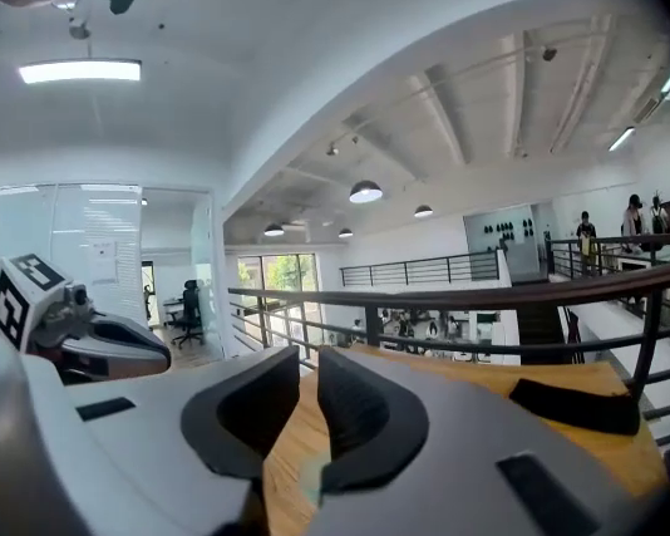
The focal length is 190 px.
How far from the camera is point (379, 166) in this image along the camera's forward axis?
173.96 inches

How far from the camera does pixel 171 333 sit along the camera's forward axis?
119.26 inches

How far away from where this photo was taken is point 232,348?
2192 mm

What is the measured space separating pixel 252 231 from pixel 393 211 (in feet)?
15.484

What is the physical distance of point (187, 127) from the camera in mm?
1755

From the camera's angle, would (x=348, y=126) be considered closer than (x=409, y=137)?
Yes

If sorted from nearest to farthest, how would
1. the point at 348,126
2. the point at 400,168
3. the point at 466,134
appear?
the point at 348,126 → the point at 466,134 → the point at 400,168

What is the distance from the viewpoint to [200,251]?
2437mm

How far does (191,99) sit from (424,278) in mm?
7253

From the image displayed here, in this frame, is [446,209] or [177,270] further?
[446,209]

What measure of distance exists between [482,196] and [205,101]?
687.0 centimetres

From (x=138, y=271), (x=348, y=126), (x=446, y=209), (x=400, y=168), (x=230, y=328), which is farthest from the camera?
(x=446, y=209)

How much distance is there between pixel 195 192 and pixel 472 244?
7295mm

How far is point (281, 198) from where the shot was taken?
5121 millimetres

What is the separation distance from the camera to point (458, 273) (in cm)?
569.2

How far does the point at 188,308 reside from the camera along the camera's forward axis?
2.561 meters

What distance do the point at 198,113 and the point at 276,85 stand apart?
5.167ft

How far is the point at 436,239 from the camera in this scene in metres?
5.863

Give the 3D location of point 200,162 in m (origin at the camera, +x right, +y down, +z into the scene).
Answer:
(-1.789, -1.419, 1.944)

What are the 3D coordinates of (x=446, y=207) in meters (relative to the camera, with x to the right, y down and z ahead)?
(3.498, -1.821, 5.406)

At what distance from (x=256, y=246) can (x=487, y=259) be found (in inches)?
284.92

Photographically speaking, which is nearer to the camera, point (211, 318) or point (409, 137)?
point (211, 318)

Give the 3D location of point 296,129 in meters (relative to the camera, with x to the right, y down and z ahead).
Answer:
(-0.246, -0.961, 1.110)
